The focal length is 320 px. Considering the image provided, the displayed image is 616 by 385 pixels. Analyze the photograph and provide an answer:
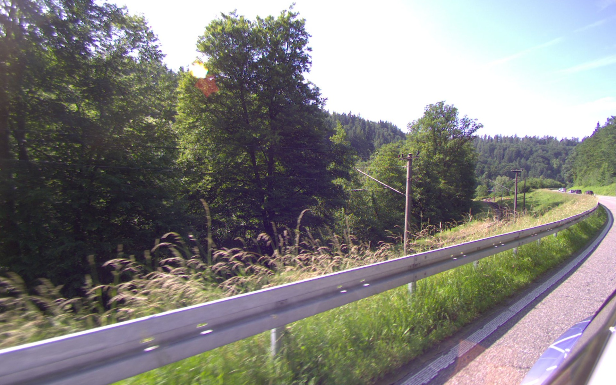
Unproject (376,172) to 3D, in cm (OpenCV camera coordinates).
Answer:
(1294, -277, 5683)

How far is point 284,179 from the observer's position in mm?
29695

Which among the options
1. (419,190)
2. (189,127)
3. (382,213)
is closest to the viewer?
(189,127)

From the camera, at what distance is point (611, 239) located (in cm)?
1028

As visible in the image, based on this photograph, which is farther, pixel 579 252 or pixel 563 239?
pixel 563 239

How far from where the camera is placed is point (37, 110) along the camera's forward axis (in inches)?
737

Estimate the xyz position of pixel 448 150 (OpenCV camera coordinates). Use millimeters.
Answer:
(35233, -8864, 77416)

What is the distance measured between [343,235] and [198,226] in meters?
22.7

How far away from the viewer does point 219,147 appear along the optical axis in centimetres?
2860

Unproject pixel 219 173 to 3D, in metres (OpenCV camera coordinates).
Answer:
(-7.62, -1.30, 28.67)

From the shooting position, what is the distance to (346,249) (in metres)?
43.6

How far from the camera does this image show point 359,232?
43.8 metres

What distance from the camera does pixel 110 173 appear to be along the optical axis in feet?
60.8

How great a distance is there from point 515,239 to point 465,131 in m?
81.7

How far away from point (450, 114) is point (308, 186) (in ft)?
198

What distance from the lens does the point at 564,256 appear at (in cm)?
732

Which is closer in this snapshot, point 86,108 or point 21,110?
point 21,110

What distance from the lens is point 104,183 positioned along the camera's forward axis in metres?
17.2

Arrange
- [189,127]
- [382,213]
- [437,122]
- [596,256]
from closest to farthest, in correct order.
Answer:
[596,256] → [189,127] → [382,213] → [437,122]

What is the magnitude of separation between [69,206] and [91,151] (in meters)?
3.25

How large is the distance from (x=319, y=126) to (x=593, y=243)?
2673 cm

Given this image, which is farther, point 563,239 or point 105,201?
point 105,201

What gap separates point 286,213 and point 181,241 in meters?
9.52
